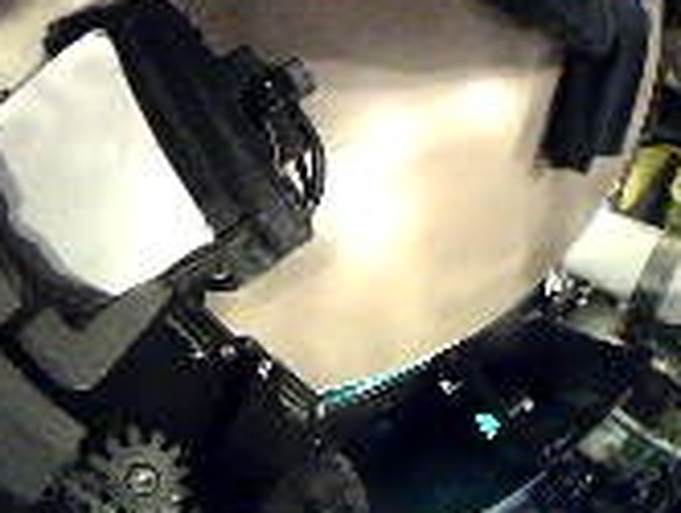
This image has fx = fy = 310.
The camera sees the spot at pixel (x=404, y=75) at a depth of 12.7 centimeters.
The nearer to the camera, of the spot at pixel (x=555, y=223) and the spot at pixel (x=367, y=116), is the spot at pixel (x=367, y=116).
The photo places the spot at pixel (x=367, y=166) at a depth of 14.6 centimeters.
The camera's distance to the spot at pixel (x=432, y=330) comes out to 24.4 centimeters.
The photo places the spot at pixel (x=568, y=141) at a depth of 18.4 centimeters.
From where the picture was taken, the spot at pixel (x=354, y=350) is about 22.3 centimeters away.
Taking depth into account, the spot at pixel (x=555, y=223) and the spot at pixel (x=404, y=75) are 20.3 centimeters apart.
